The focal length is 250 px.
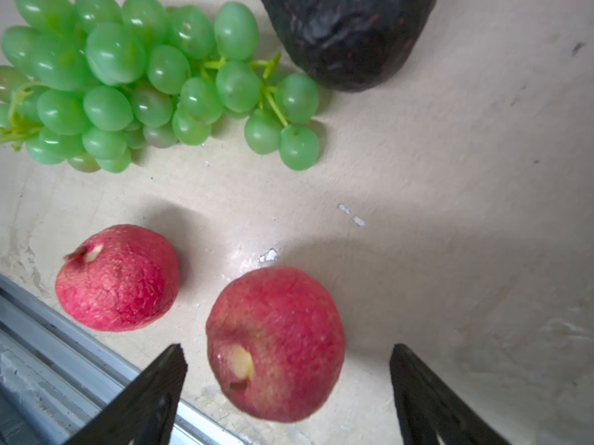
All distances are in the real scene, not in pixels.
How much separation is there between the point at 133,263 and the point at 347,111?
0.127m

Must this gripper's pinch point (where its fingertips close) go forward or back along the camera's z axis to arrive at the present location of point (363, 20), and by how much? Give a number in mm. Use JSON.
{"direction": "back", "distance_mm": 19}

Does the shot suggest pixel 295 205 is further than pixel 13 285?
No

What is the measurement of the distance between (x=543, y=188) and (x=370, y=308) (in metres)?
0.084

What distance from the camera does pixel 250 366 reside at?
0.088 meters

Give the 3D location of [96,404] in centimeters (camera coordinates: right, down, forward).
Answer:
(-15.6, 13.2, 19.0)

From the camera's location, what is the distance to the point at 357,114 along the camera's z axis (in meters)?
0.121

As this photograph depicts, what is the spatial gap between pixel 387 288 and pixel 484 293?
39mm

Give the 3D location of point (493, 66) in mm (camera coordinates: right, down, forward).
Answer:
(80, -60, 105)

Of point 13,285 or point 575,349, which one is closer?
point 575,349

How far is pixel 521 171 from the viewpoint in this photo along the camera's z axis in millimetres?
105

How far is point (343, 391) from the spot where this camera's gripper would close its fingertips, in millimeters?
58

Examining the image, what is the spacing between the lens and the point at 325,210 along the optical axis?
12.9cm

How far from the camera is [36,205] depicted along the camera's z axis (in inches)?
7.66

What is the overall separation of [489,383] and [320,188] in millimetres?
111

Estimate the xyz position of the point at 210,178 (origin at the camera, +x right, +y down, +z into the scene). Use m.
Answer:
(-0.052, -0.025, 0.146)

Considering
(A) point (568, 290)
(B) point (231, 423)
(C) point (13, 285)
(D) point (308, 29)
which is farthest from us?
(C) point (13, 285)

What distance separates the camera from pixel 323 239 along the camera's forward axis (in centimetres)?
13.0

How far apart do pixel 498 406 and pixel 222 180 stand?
16.7cm

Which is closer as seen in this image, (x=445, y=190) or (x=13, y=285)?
(x=445, y=190)

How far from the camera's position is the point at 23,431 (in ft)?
0.674

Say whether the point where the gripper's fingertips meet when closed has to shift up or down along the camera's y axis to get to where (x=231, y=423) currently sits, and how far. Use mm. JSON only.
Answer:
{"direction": "down", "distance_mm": 67}

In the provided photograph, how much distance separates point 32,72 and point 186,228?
0.093 meters

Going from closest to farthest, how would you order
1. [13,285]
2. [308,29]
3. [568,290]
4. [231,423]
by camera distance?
[308,29] → [568,290] → [231,423] → [13,285]

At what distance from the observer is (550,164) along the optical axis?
0.335 ft

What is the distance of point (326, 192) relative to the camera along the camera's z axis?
5.03 inches

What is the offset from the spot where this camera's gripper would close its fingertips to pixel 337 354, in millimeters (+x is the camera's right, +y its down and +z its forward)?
(20, -2, 3)
